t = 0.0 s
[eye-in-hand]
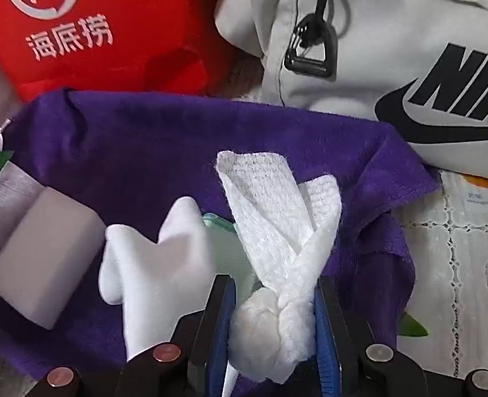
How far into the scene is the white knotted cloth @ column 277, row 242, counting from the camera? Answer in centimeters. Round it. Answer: About 13 cm
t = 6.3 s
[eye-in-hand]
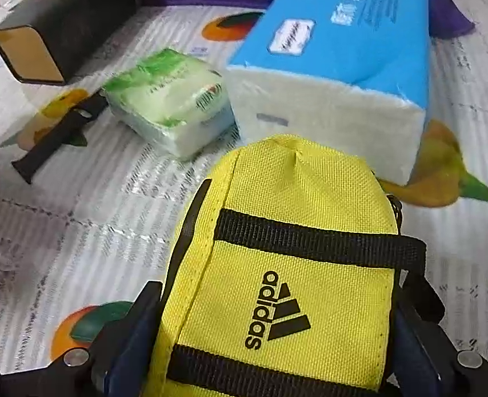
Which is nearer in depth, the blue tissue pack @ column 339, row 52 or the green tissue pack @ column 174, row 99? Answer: The blue tissue pack
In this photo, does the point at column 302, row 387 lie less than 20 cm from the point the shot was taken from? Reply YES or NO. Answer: YES
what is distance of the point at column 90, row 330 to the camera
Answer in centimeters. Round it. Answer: About 14 cm
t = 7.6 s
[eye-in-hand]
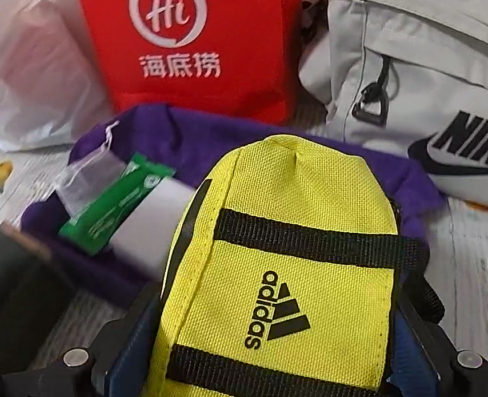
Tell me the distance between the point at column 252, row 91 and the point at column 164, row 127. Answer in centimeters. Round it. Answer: About 11 cm
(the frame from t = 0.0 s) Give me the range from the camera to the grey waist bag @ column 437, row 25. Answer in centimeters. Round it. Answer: About 15 cm
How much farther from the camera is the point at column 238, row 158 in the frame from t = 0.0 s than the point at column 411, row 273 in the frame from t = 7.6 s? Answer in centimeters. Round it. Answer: 5 cm
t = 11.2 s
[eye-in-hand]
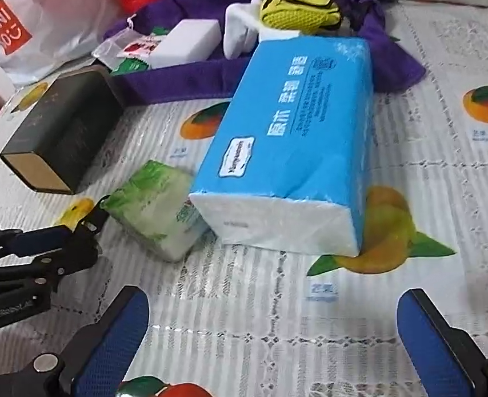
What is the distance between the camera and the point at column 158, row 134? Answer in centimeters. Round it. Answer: About 32 cm
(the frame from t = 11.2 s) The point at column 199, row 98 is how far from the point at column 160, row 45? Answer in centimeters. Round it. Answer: About 9 cm
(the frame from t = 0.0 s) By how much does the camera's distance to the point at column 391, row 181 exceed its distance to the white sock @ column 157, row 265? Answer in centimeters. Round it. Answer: About 4 cm
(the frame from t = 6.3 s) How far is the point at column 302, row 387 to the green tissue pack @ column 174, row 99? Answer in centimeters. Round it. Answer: About 15 cm
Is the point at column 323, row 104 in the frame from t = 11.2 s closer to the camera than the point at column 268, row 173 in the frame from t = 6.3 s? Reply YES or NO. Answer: NO
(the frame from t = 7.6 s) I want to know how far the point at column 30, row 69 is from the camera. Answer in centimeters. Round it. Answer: About 34 cm
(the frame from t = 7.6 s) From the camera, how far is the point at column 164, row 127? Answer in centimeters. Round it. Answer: About 39 cm
